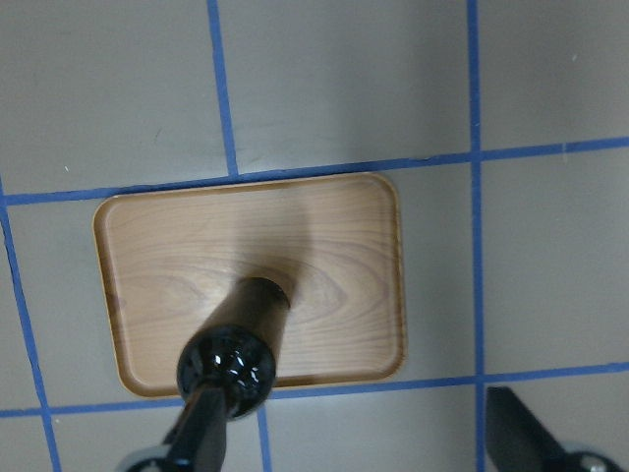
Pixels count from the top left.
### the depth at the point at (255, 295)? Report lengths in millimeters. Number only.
420

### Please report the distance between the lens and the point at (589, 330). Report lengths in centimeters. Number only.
48.7

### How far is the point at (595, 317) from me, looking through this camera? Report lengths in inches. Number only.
19.1

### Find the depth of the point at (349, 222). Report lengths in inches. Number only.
18.4

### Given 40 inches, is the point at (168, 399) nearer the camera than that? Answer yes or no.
yes

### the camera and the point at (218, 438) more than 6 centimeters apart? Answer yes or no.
yes

